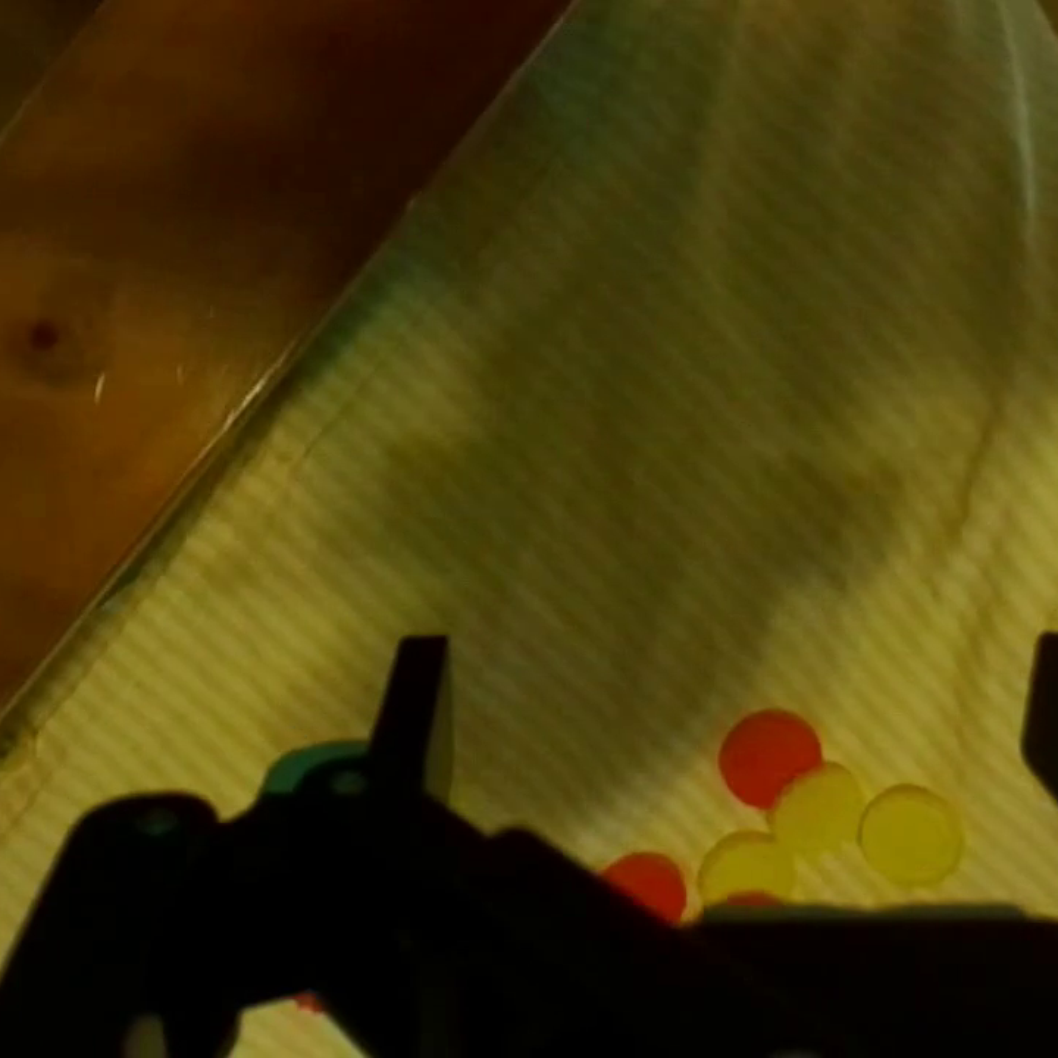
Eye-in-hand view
Prompt: Of the two sideways gaps around the striped yellow cloth cover at (855, 365), is the gap to the left border the smaller one?
Response: no

Prompt: In a per-half count of items, which half's total, right or left, does the striped yellow cloth cover at (855, 365) add to?
Response: right

